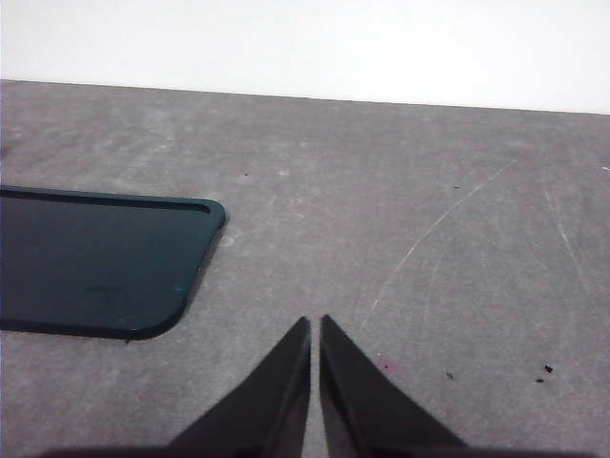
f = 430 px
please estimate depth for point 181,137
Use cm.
54 cm
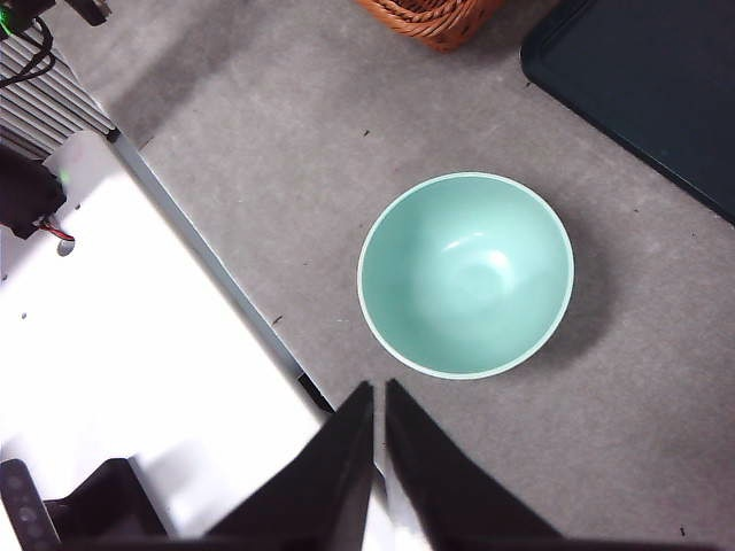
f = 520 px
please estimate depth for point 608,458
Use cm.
29 cm
